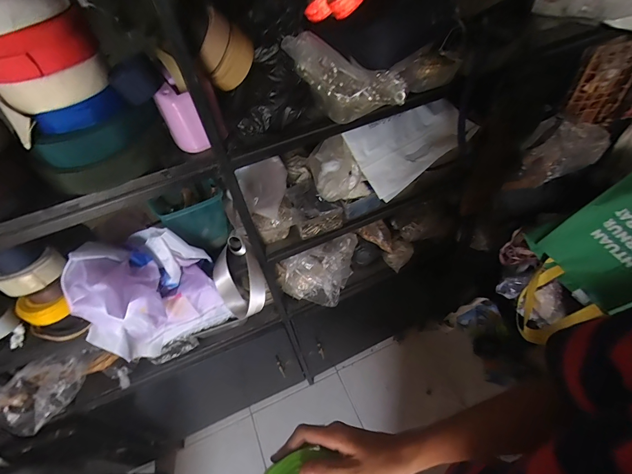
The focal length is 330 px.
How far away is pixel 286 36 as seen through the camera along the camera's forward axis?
17.75 inches

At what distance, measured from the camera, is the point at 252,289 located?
69.6 centimetres

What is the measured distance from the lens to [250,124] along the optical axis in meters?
0.48

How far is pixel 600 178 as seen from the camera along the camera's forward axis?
1067 mm

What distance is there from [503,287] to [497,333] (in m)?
0.36

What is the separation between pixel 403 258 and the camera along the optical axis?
3.183 ft

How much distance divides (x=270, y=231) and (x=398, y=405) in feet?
3.40

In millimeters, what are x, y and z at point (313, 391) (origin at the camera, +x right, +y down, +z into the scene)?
(-11, 653, 1374)

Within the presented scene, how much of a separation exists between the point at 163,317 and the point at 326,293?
16.06 inches

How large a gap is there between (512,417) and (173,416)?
1.34m

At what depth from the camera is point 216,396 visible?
4.522 feet

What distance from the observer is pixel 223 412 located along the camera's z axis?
54.73 inches

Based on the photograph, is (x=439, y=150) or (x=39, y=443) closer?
(x=439, y=150)

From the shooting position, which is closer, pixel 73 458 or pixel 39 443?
pixel 39 443

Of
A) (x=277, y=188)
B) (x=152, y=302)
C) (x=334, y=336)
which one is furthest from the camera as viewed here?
(x=334, y=336)

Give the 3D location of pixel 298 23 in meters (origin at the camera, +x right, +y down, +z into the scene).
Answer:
(-0.025, -0.312, 0.476)

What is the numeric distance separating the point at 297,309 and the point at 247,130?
1.878ft

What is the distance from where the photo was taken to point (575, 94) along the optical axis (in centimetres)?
77.9

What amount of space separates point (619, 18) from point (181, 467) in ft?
5.92

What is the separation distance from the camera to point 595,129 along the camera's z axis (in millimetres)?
692

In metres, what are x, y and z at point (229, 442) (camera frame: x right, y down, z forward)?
(-0.346, 0.821, 1.299)

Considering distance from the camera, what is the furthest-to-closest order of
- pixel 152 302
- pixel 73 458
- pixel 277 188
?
pixel 73 458 > pixel 277 188 > pixel 152 302

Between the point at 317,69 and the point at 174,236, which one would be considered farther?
the point at 174,236
